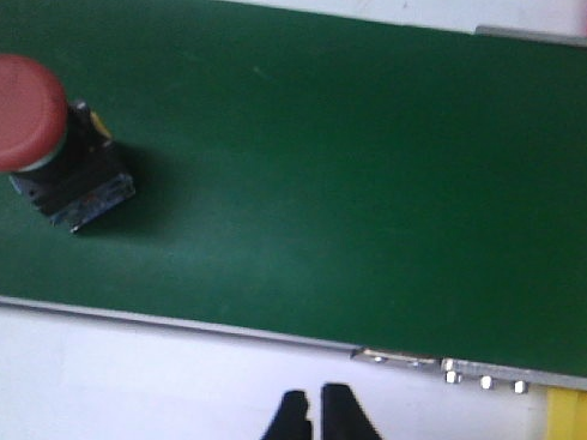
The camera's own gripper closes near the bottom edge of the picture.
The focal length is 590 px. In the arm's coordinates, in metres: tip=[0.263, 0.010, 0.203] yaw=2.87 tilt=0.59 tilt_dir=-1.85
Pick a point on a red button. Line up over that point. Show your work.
Red button: at (1, 107)
Spot straight below the gripper: (327, 421)
Error right in the picture ≈ -0.096 m
Error up in the picture ≈ 0.096 m
Picture right, in the arm's axes = (cos(yaw), sin(yaw)) = (cos(2.87), sin(2.87)) = (-0.963, 0.268)
Picture up, in the arm's axes = (-sin(yaw), cos(yaw)) = (-0.268, -0.963)
Move = error right * picture right + error up * picture up = -0.096 * (-0.963, 0.268) + 0.096 * (-0.268, -0.963) = (0.067, -0.118) m
New position = tip + move = (0.263, 0.010) + (0.067, -0.118) = (0.330, -0.108) m
Distance to move = sqrt(0.067^2 + (-0.118)^2) = 0.136 m
Lined up before the move (within 0.02 m)? 0.136 >= 0.02, so no
